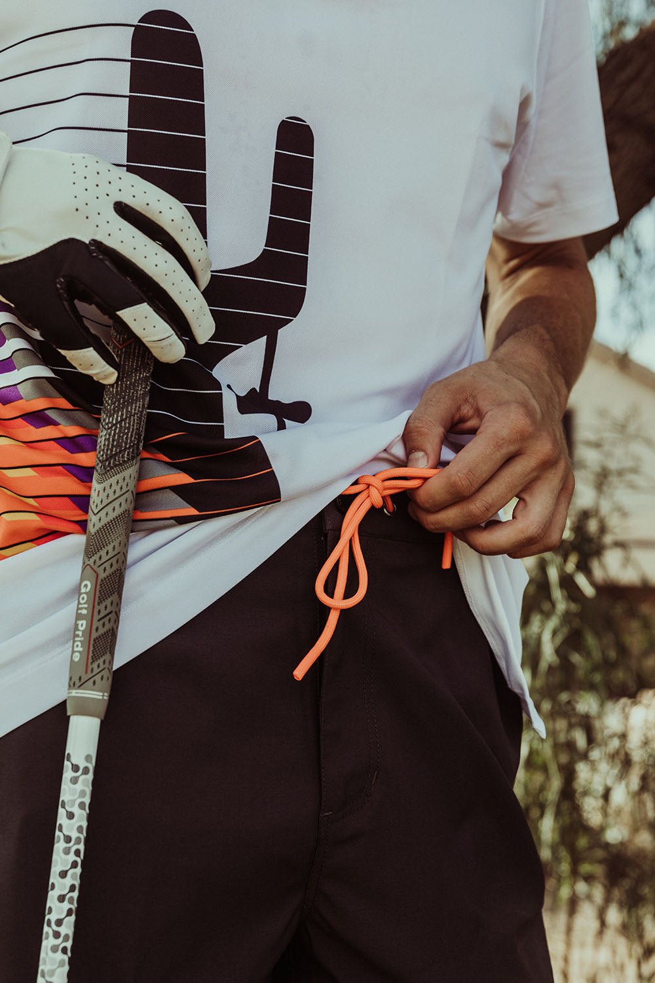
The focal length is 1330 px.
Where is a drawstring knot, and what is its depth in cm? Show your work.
Location: (350, 540)
Opposite edges: (296, 676), (401, 468)
Size in the image = √((401 − 296)² + (676 − 468)²) = 233 px
Physical size ≈ 12.9 cm
Depth = focal length × physical size ÷ size in the image = 1330 × 12.9 ÷ 233 = 73.6 cm
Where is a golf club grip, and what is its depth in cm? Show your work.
Location: (108, 529)
Opposite edges: (84, 715), (131, 337)
Size in the image = √((131 − 84)² + (715 − 337)²) = 381 px
Physical size ≈ 19.0 cm
Depth = focal length × physical size ÷ size in the image = 1330 × 19.0 ÷ 381 = 66.3 cm
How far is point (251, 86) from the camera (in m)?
0.727
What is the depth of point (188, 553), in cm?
69.9
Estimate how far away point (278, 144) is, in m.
0.733
